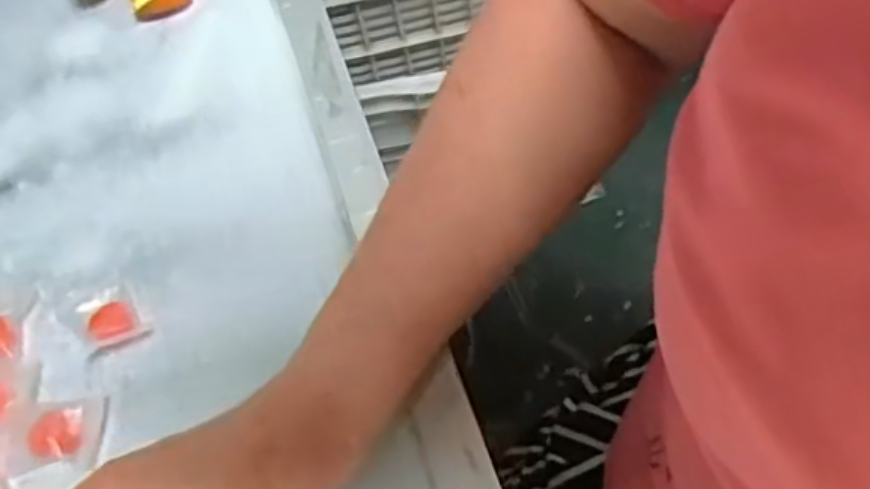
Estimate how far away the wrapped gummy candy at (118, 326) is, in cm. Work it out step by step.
Opposite edges: (81, 332), (140, 309)
True size ≈ 2.9 cm
Size in the image = sqrt((140 - 81)^2 + (332 - 309)^2) = 63 px
Focal length ≈ 900 px
Depth = focal length * true size / size in the image = 900 * 2.9 / 63 = 41.4 cm
